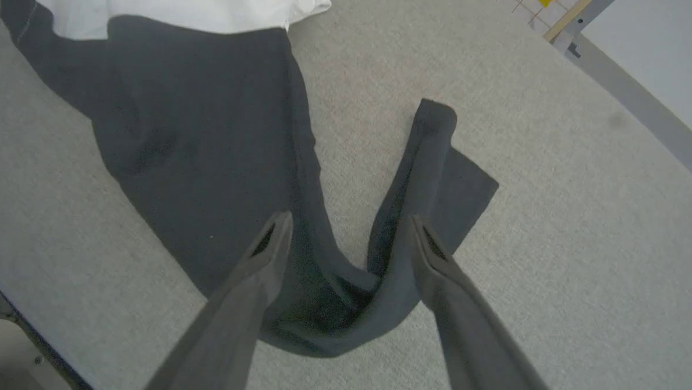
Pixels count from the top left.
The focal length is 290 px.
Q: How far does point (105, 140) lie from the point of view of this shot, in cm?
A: About 17.6 cm.
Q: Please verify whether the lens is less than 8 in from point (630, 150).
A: No.
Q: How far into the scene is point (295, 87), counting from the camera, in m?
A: About 0.191 m.
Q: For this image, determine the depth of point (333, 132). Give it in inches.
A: About 8.3 in.
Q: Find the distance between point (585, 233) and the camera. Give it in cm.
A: About 23.7 cm.
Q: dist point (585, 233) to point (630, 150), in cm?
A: About 12.9 cm.
